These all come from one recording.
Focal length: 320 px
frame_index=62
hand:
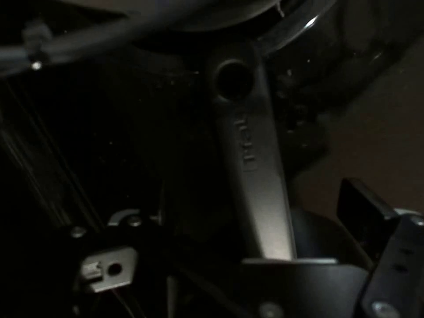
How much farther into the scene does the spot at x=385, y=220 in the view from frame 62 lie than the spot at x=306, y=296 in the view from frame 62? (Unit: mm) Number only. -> 44
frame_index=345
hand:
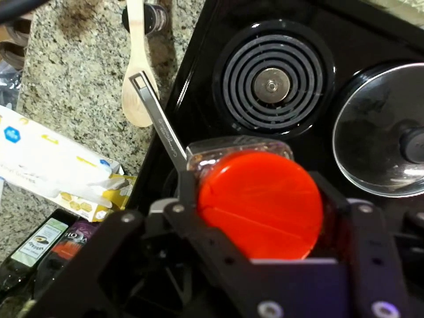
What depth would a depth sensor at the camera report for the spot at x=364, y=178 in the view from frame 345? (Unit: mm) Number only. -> 535
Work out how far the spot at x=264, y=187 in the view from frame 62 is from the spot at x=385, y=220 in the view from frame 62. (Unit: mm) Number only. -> 53
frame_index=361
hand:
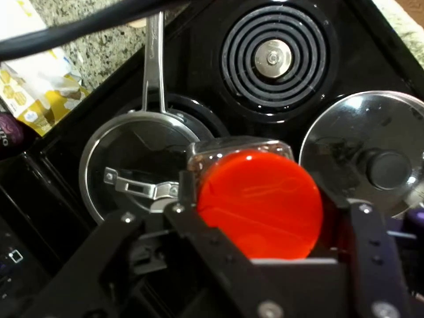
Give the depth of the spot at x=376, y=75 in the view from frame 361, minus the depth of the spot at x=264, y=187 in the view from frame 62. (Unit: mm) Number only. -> 323
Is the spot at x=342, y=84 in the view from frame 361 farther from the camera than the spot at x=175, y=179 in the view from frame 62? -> yes
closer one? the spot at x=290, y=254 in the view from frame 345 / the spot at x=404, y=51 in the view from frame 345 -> spot at x=290, y=254 in the view from frame 345
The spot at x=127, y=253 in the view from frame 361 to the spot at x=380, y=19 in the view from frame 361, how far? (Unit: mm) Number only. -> 500
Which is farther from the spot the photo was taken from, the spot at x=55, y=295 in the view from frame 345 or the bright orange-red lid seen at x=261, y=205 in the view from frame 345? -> bright orange-red lid seen at x=261, y=205 in the view from frame 345
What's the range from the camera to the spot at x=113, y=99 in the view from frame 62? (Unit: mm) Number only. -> 229
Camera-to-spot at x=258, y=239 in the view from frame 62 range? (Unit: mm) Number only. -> 167
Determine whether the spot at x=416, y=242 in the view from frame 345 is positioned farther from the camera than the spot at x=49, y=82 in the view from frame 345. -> no
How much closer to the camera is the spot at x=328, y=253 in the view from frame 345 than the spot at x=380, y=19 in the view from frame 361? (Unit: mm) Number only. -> 328
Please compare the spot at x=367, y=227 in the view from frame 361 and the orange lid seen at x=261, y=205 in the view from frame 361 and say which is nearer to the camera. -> spot at x=367, y=227 in the view from frame 361
